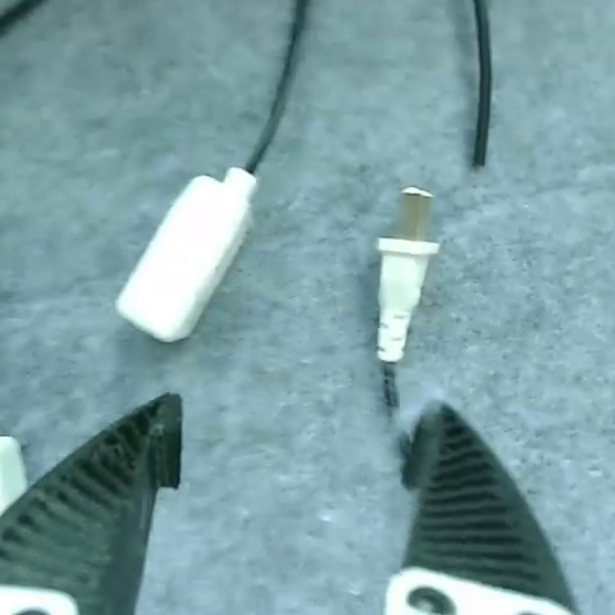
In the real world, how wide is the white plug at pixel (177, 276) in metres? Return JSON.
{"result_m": 0.025}
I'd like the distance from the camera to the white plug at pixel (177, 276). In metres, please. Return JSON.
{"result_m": 0.178}
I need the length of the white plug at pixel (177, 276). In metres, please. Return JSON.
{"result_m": 0.059}
